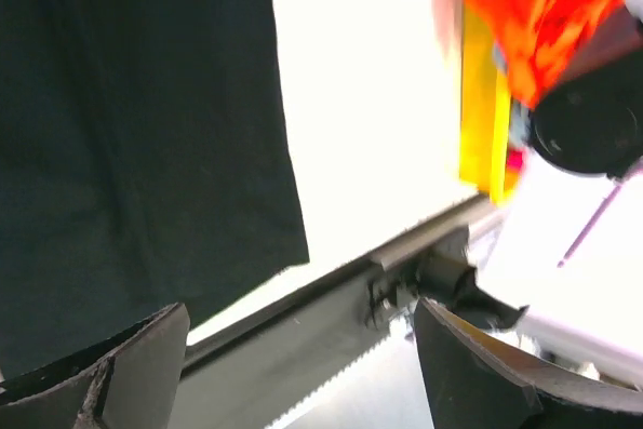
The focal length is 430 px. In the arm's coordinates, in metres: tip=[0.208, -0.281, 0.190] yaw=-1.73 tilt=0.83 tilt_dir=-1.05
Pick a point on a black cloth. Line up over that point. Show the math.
Black cloth: at (125, 189)
Going straight down, the gripper lands at: (117, 207)
Error right in the picture ≈ 0.007 m
Error up in the picture ≈ 0.011 m
Picture right, in the arm's axes = (cos(yaw), sin(yaw)) = (cos(-1.73), sin(-1.73)) = (-0.159, -0.987)
Picture up, in the arm's axes = (-sin(yaw), cos(yaw)) = (0.987, -0.159)
Move = error right · picture right + error up · picture up = 0.007 · (-0.159, -0.987) + 0.011 · (0.987, -0.159) = (0.010, -0.009) m
Target = tip + move = (0.208, -0.281) + (0.010, -0.009) = (0.218, -0.290) m
Length of the move = √(0.010² + (-0.009)²) = 0.013 m
Lined up before the move (within 0.02 m)? 0.013 < 0.02, so yes
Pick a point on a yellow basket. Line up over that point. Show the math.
Yellow basket: at (485, 108)
Going straight down, the gripper lands at: (117, 207)
Error right in the picture ≈ 0.405 m
Error up in the picture ≈ 0.050 m
Picture right, in the arm's axes = (cos(yaw), sin(yaw)) = (cos(-1.73), sin(-1.73)) = (-0.159, -0.987)
Picture up, in the arm's axes = (-sin(yaw), cos(yaw)) = (0.987, -0.159)
Move = error right · picture right + error up · picture up = 0.405 · (-0.159, -0.987) + 0.050 · (0.987, -0.159) = (-0.015, -0.408) m
Target = tip + move = (0.208, -0.281) + (-0.015, -0.408) = (0.193, -0.689) m
Length of the move = √((-0.015)² + (-0.408)²) = 0.408 m
Lined up before the move (within 0.02 m)? 0.408 ≥ 0.02, so no
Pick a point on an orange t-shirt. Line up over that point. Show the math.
Orange t-shirt: at (538, 32)
Going straight down, the gripper lands at: (117, 207)
Error right in the picture ≈ 0.378 m
Error up in the picture ≈ 0.121 m
Picture right, in the arm's axes = (cos(yaw), sin(yaw)) = (cos(-1.73), sin(-1.73)) = (-0.159, -0.987)
Picture up, in the arm's axes = (-sin(yaw), cos(yaw)) = (0.987, -0.159)
Move = error right · picture right + error up · picture up = 0.378 · (-0.159, -0.987) + 0.121 · (0.987, -0.159) = (0.059, -0.392) m
Target = tip + move = (0.208, -0.281) + (0.059, -0.392) = (0.267, -0.673) m
Length of the move = √(0.059² + (-0.392)²) = 0.396 m
Lined up before the move (within 0.02 m)? 0.396 ≥ 0.02, so no
